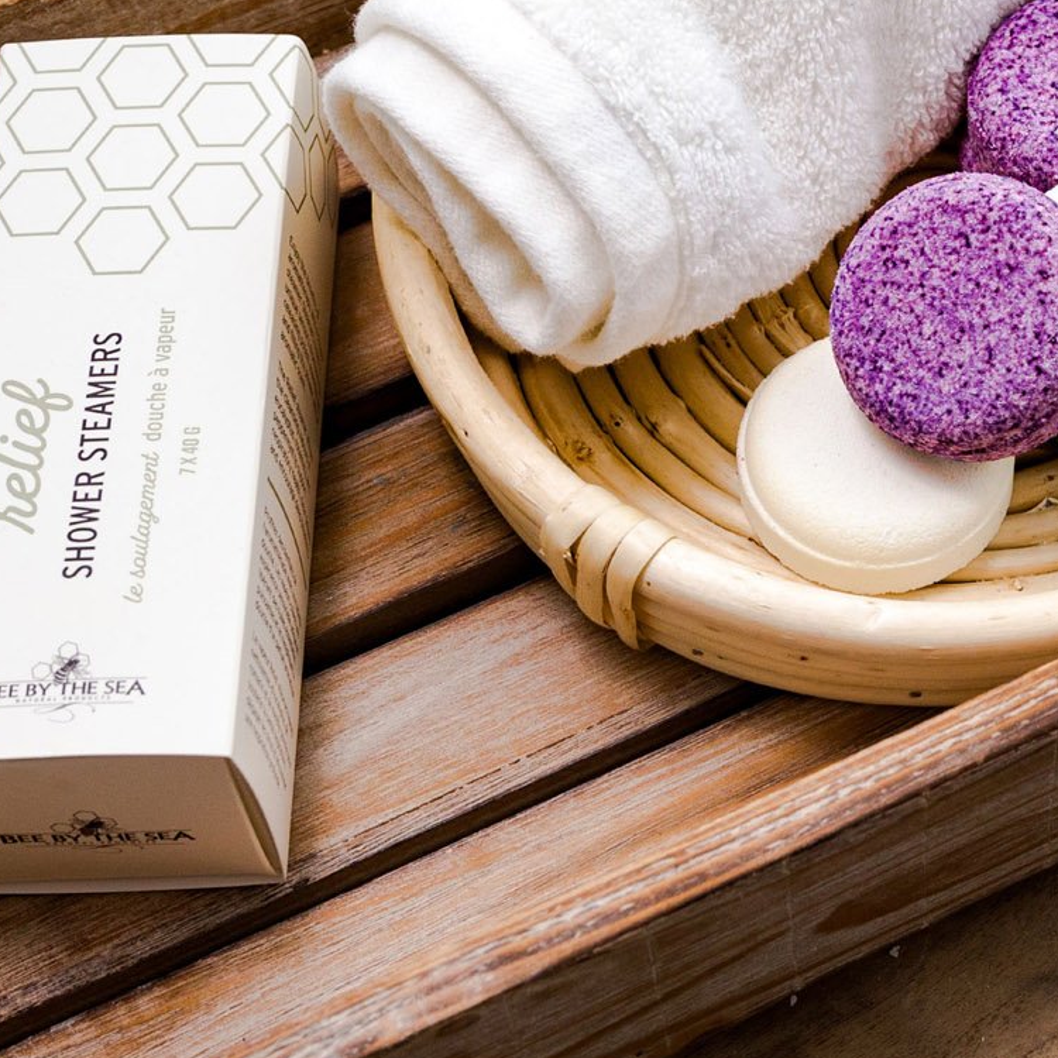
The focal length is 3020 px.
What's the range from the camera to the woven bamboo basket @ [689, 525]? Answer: 51.2 centimeters
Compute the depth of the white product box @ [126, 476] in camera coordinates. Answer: 48.9 centimeters
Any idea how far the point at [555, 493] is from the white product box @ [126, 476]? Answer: 7.0 centimeters
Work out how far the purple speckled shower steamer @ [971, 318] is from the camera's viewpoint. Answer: 48.1 centimeters
